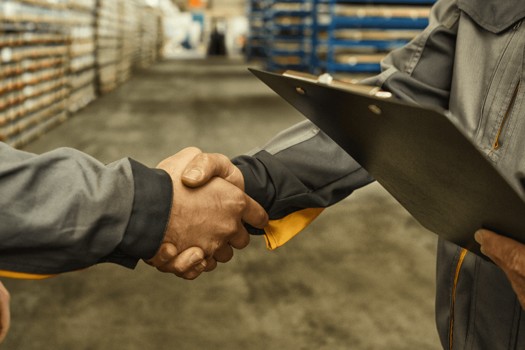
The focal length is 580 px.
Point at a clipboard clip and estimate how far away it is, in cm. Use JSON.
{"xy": [338, 84], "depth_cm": 59.0}
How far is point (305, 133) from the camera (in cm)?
84.3
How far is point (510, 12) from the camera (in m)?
0.691
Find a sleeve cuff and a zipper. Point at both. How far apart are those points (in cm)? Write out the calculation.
Sleeve cuff: at (147, 213), depth ≈ 69.2 cm
Zipper: at (503, 120), depth ≈ 68.8 cm
Gap across the image ≈ 43.9 cm
Depth gap = 69.2 - 68.8 = 0.4 cm
Straight-line distance = √(gap across the image² + depth gap²) = √(43.9² + 0.4²) = 43.9 cm
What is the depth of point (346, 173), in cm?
83.2
